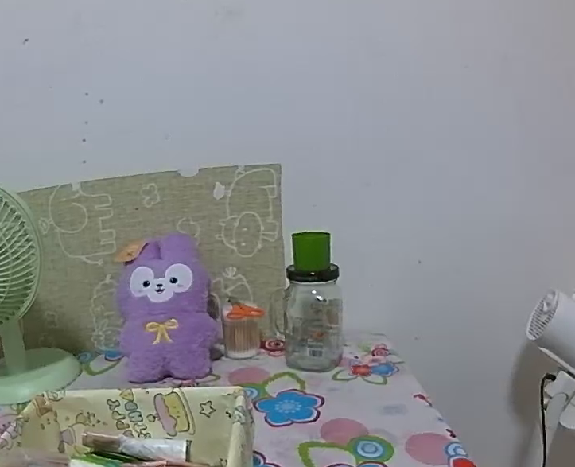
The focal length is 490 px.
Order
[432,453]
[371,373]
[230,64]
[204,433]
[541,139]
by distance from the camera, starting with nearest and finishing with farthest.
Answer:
[204,433] → [432,453] → [371,373] → [230,64] → [541,139]

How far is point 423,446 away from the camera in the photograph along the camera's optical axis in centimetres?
46.1

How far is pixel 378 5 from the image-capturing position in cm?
73.8

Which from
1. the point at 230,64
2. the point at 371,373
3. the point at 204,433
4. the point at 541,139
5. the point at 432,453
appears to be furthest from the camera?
the point at 541,139

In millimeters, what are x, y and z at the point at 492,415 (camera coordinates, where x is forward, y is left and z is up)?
(861, -415, -332)

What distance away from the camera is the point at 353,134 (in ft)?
2.510

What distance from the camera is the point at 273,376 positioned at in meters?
0.643

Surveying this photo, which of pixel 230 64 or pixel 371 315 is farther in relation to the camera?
pixel 371 315

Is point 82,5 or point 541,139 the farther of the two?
point 541,139

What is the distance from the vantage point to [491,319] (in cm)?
83.0

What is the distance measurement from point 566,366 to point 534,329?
81 millimetres

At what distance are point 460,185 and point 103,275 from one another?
1.984 feet

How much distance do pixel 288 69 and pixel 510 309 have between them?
1.835 feet

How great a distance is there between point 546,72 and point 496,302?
0.439 meters

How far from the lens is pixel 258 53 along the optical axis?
2.403 feet

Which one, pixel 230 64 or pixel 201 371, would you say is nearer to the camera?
pixel 201 371

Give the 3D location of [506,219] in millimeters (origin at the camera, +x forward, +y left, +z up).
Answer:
(808, -383, 42)

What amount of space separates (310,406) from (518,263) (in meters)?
0.500

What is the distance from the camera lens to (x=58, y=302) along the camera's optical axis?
75.0 cm

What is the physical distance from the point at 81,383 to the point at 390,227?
0.537 m

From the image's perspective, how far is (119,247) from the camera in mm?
750

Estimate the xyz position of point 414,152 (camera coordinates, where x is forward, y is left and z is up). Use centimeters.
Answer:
(77.8, -20.6, 13.9)

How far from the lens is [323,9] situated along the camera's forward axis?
73.2 centimetres
